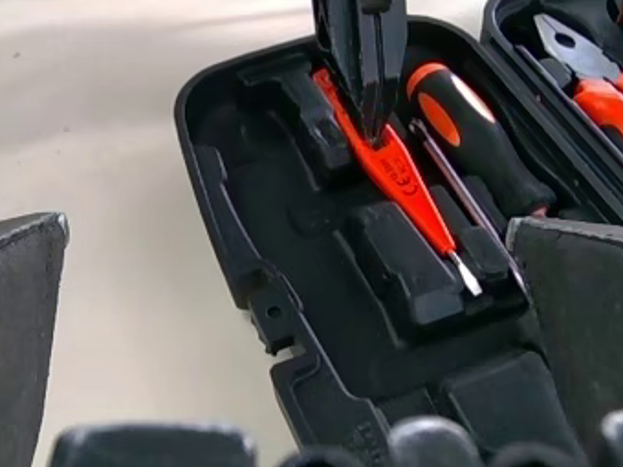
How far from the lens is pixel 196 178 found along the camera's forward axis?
270mm

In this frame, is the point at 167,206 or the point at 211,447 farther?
the point at 167,206

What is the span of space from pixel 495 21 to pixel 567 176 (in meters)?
0.08

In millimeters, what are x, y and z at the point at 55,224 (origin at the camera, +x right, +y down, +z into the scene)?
(-35, -1, 96)

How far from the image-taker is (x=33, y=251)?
85 mm

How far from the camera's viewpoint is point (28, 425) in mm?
79

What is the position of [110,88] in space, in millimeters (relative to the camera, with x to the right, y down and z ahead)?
(-93, -67, 328)

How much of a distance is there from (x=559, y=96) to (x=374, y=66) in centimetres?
8.1

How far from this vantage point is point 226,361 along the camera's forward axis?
0.811ft

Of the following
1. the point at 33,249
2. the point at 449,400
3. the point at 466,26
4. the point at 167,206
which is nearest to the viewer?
the point at 33,249

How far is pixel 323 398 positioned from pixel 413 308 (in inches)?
1.72

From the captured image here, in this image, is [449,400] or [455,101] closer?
[449,400]

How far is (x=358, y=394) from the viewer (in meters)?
0.23

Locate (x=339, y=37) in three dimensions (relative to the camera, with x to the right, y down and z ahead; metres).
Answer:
(0.010, -0.071, 0.260)

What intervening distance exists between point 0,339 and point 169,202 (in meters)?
0.22

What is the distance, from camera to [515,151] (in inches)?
11.42

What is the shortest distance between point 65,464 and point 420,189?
0.767 feet

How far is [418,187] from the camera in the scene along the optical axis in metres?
0.27

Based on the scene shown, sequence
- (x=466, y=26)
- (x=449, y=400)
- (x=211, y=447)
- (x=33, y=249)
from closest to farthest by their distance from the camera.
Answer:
(x=211, y=447)
(x=33, y=249)
(x=449, y=400)
(x=466, y=26)

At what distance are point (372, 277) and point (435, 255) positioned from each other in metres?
0.02

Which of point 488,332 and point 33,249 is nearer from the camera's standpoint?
point 33,249

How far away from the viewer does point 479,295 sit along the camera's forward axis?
0.25 meters

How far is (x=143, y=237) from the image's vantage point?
0.28 m
